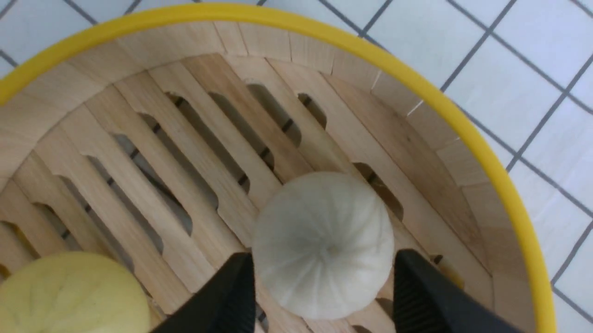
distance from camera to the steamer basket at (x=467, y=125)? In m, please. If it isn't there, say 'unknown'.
around 0.153 m

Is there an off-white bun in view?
yes

